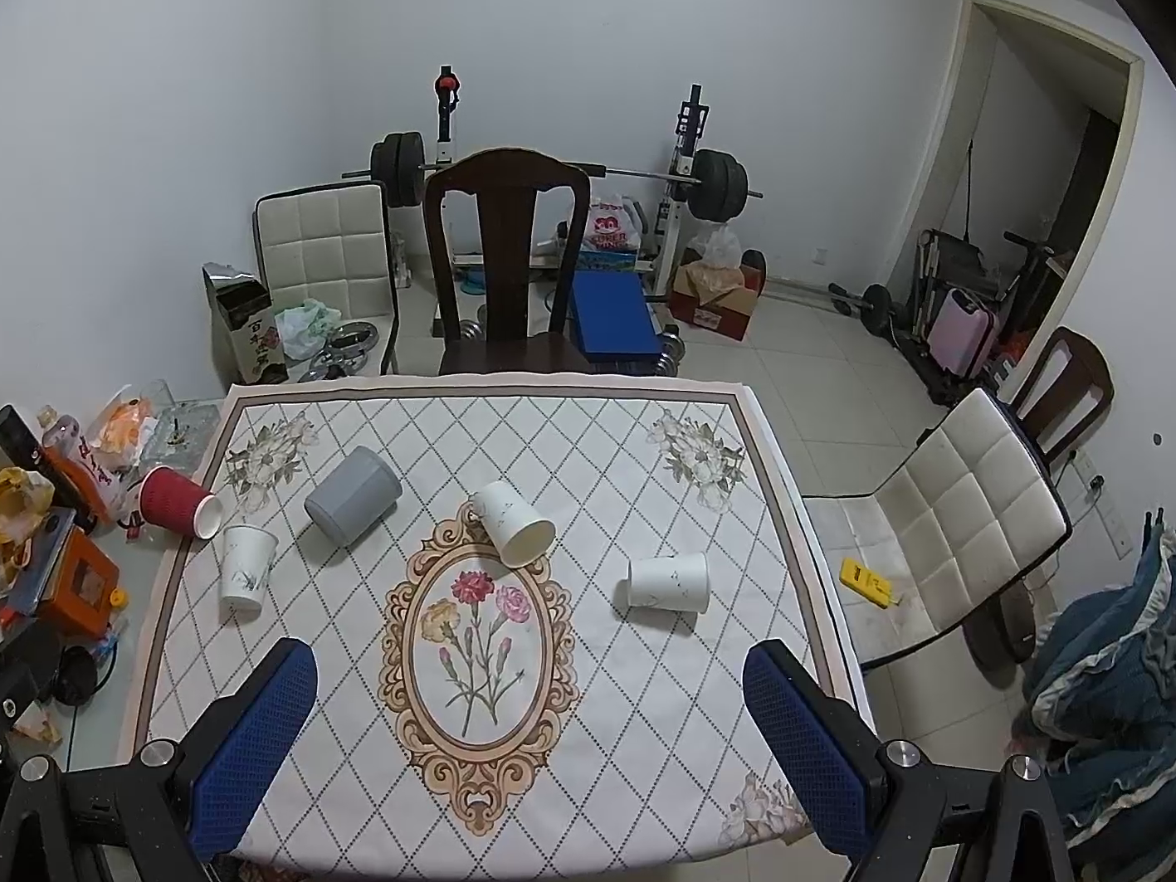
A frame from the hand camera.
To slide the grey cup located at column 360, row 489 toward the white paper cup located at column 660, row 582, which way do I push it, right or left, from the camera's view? Right
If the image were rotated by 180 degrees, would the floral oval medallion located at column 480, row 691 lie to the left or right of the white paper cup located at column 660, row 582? Right
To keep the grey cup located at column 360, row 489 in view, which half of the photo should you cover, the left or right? Right
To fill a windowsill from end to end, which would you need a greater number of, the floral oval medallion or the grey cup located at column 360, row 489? The grey cup
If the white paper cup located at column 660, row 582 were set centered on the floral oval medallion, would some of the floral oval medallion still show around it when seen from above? Yes
